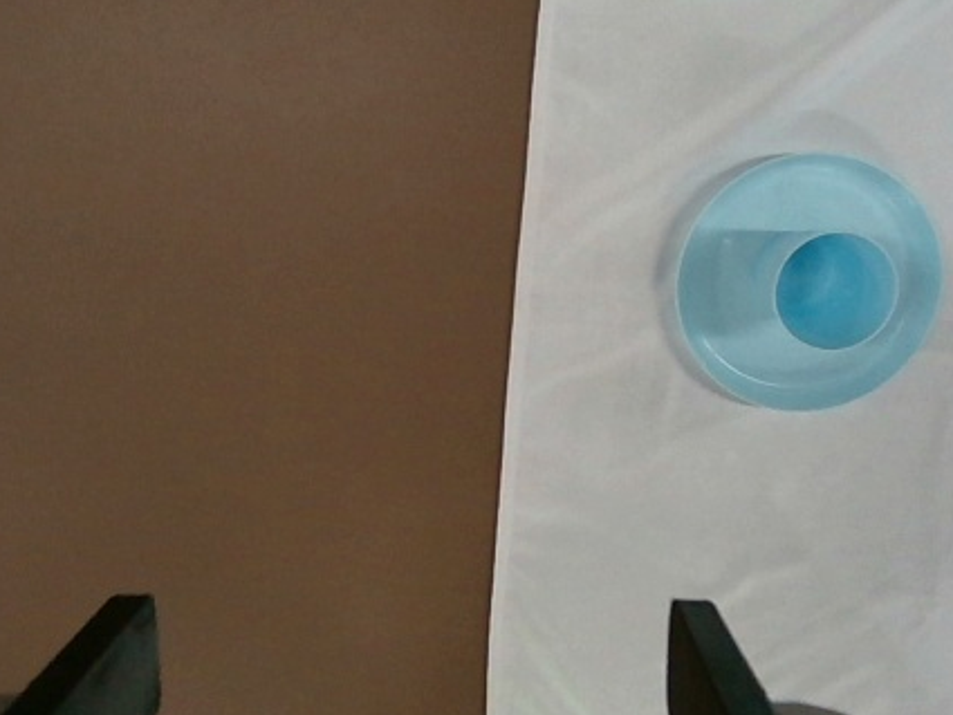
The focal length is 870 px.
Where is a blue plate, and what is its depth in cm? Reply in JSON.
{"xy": [725, 292], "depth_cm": 62.3}
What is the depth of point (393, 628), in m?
0.699
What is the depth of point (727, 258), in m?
0.618
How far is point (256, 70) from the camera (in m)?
0.612
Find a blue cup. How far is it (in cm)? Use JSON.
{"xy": [833, 283], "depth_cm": 60.9}
